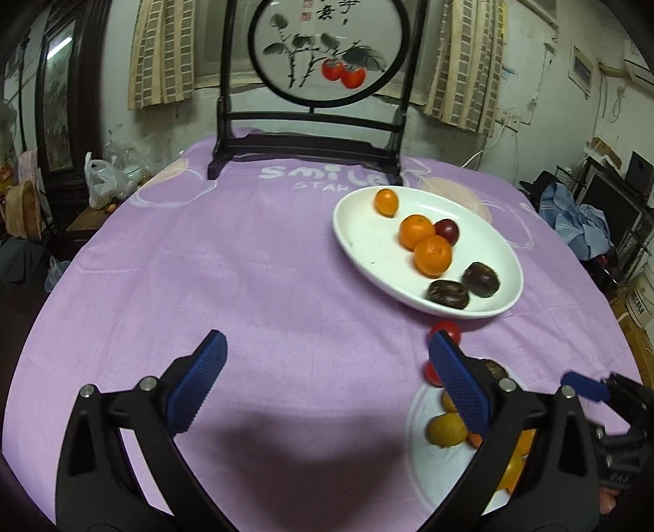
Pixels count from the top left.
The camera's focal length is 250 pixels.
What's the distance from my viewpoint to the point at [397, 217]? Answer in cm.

35.3 cm

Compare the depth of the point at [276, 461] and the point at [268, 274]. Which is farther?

the point at [268, 274]

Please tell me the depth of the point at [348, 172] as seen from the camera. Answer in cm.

44.9 cm

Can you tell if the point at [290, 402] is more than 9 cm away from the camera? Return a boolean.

true

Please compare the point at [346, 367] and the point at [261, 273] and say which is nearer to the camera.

the point at [346, 367]

